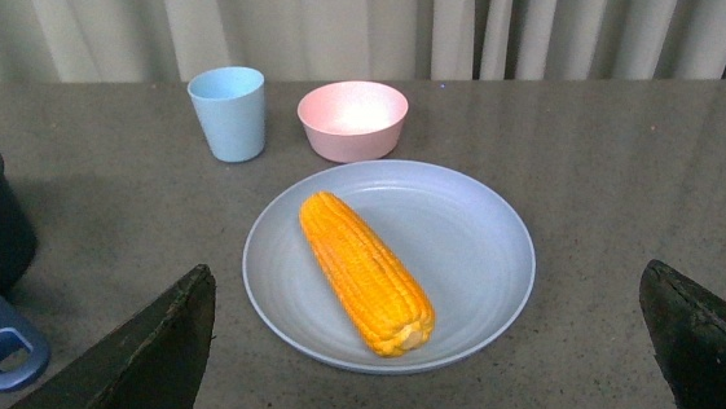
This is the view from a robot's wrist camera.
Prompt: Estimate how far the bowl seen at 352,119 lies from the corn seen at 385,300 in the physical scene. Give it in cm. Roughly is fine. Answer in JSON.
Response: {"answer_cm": 31}

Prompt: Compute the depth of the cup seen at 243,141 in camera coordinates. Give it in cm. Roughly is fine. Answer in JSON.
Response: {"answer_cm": 54}

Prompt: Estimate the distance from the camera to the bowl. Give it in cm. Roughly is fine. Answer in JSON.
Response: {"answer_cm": 61}

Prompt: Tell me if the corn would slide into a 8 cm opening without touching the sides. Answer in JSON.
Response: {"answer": true}

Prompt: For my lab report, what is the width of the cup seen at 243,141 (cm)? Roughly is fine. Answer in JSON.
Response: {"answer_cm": 7}

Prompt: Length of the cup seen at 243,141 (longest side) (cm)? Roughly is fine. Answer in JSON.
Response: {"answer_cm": 11}

